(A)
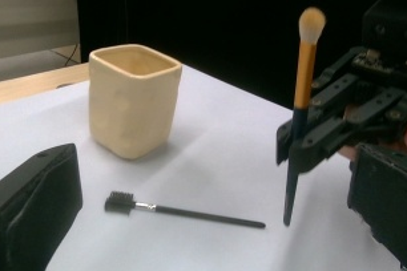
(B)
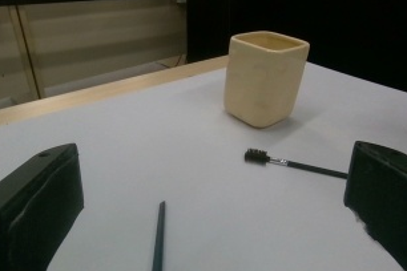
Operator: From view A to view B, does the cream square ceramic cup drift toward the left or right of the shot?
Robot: right
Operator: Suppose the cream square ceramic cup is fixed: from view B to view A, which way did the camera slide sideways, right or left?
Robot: right
